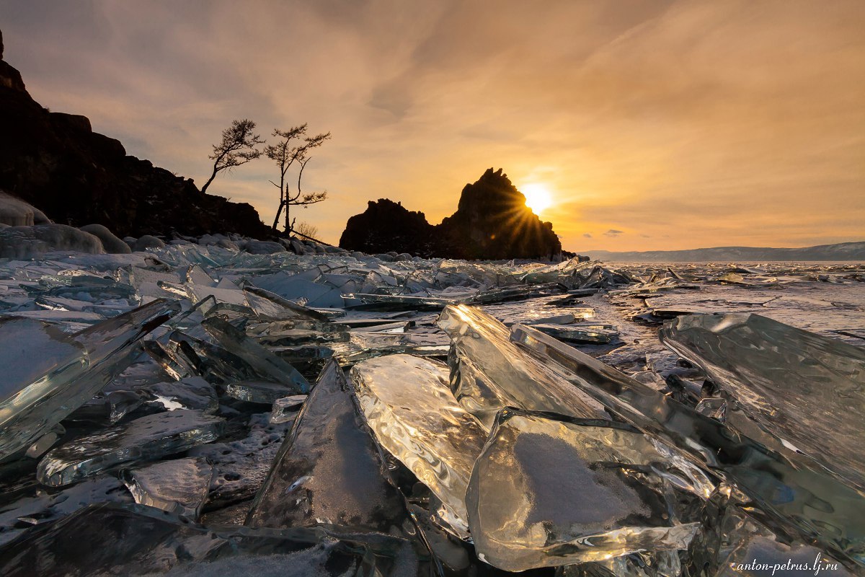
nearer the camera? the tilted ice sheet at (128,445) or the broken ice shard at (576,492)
broken ice shard
